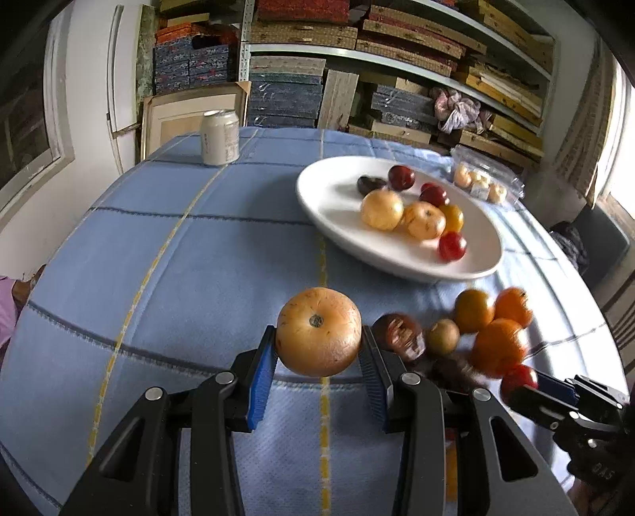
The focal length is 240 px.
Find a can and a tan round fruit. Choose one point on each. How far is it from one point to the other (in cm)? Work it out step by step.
Can: at (219, 126), depth ≈ 29.7 cm
Tan round fruit: at (318, 334), depth ≈ 10.3 cm
Difference in the image plane ≈ 28.4 cm
Depth difference = 29.7 - 10.3 = 19.4 cm
Straight-line distance = sqrt(difference in the image plane^2 + depth difference^2) = sqrt(28.4^2 + 19.4^2) = 34.4 cm
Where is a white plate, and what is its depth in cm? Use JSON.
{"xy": [327, 192], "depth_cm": 28.8}
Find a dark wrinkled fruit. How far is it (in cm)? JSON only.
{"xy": [367, 183], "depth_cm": 29.0}
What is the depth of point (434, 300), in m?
0.202
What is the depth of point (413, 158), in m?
0.493
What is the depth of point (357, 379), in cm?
14.8
